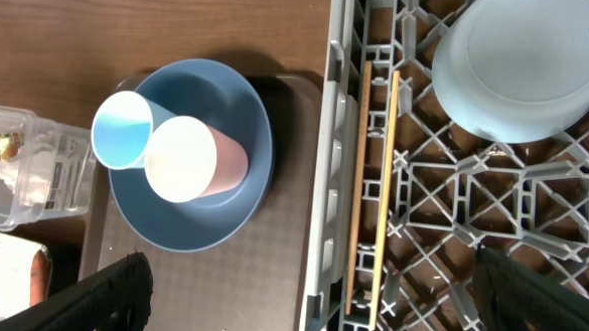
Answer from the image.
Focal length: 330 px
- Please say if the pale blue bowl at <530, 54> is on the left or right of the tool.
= right
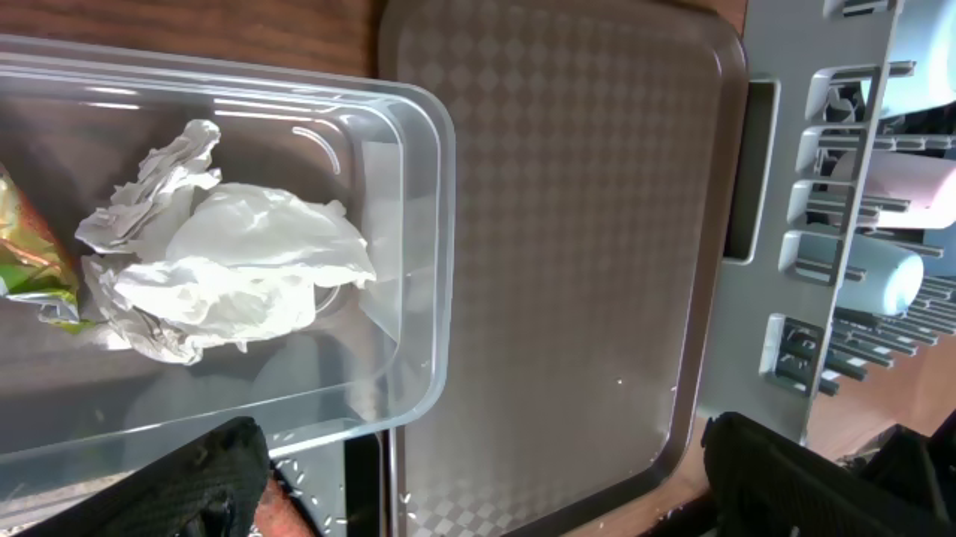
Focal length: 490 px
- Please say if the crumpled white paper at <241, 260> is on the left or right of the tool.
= left
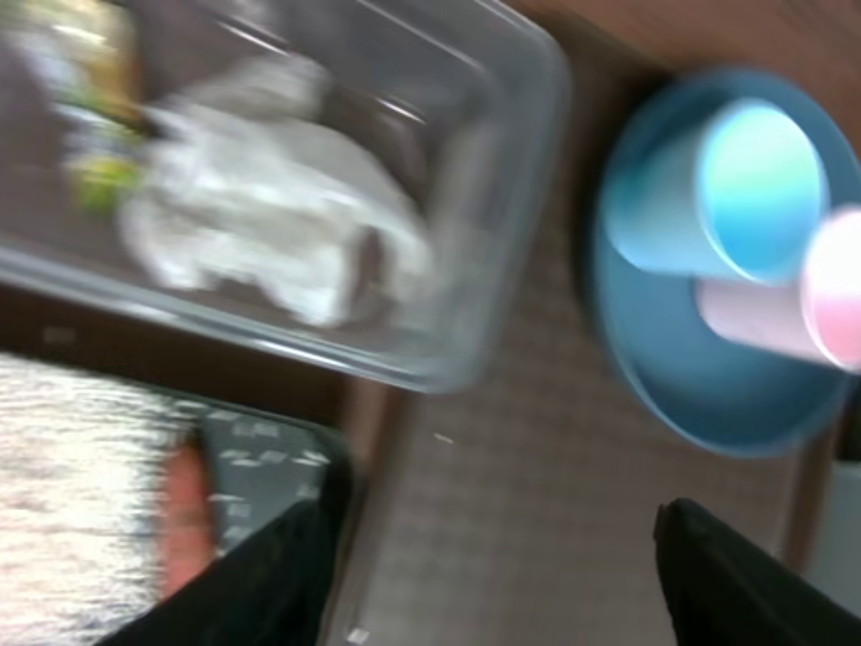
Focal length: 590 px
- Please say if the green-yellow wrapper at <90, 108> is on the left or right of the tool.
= left
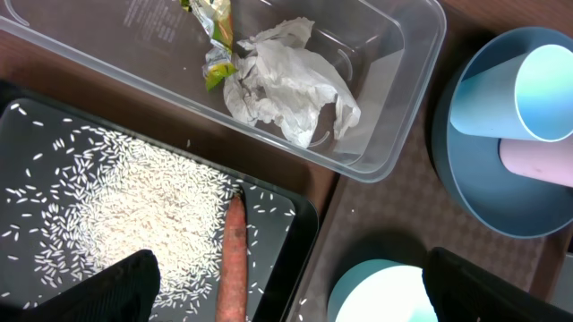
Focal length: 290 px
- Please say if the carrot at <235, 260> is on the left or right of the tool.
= left
